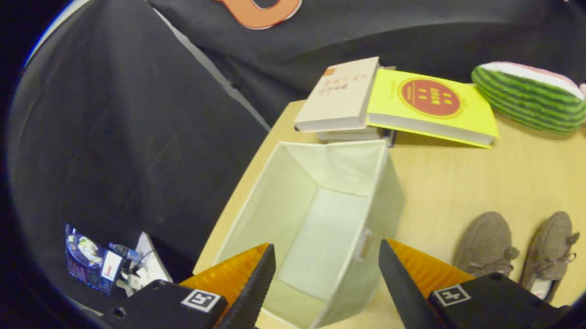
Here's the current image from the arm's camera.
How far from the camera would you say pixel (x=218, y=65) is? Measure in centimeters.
84.3cm.

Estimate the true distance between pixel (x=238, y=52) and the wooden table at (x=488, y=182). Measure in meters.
0.929m.

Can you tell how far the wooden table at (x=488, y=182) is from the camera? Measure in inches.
9.8in.

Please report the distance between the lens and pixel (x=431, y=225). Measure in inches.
10.8in.

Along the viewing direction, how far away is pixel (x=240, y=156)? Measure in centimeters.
101.5cm.

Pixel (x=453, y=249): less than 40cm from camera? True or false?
True.

